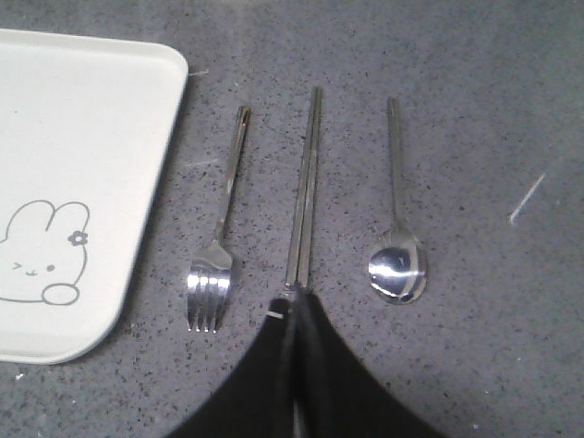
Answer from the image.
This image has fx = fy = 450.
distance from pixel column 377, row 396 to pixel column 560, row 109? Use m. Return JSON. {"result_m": 0.399}
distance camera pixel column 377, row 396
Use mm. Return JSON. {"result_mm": 71}
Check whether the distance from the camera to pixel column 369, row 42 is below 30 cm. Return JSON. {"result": false}
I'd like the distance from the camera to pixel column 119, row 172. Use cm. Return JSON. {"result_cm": 31.3}
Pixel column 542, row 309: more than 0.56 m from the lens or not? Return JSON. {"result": false}
